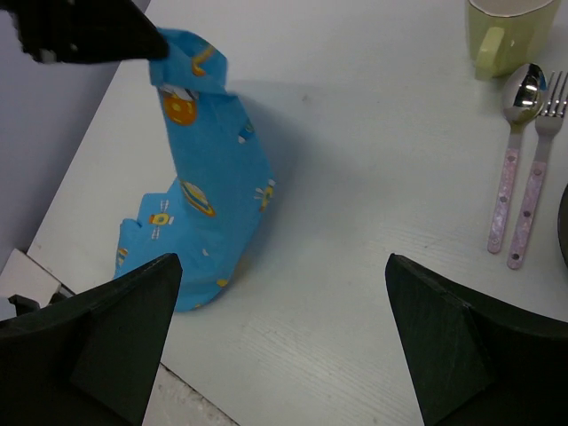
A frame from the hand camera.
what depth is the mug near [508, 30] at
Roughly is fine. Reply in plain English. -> The mug near [508, 30] is at a depth of 327 millimetres.
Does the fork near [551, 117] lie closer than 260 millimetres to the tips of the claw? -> No
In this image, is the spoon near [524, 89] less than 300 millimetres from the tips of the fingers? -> No
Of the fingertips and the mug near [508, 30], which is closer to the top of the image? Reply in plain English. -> The mug near [508, 30] is closer to the top edge than the fingertips.
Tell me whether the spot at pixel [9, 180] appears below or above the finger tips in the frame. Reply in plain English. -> In the frame, the spot at pixel [9, 180] is above the finger tips.
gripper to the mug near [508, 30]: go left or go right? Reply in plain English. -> Relative to the end effector, the mug near [508, 30] falls on the right.
